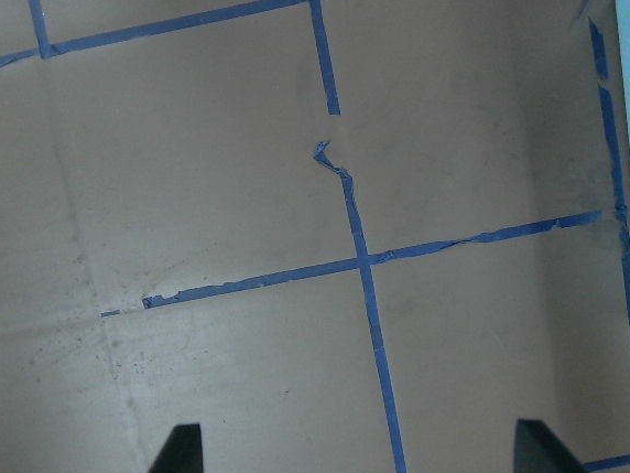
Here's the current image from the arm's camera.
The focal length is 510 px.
Prompt: Tell me if the surface at column 408, row 408 is nearer to the camera than 310 mm. (Y/N)
Response: N

Prompt: Based on this photo, what's the distance between the surface at column 237, row 22 and the surface at column 54, row 162? Use a full sentence.
Response: The Euclidean distance from the surface at column 237, row 22 to the surface at column 54, row 162 measures 208 mm.

Prompt: Compute the depth of the surface at column 470, row 88 in camera coordinates. Use a full sentence.
Response: From the viewpoint of this photo, the surface at column 470, row 88 is 451 mm away.

Prompt: In the actual world, the surface at column 614, row 233 is how far from the surface at column 408, row 408? Use a full sentence.
Response: The surface at column 614, row 233 and the surface at column 408, row 408 sit about 251 mm from each other.

Prompt: If I drew a straight line from the surface at column 290, row 116 to the surface at column 470, row 88, how long would it be? Use a full sentence.
Response: Going straight from the surface at column 290, row 116 to the surface at column 470, row 88 covers 162 mm.

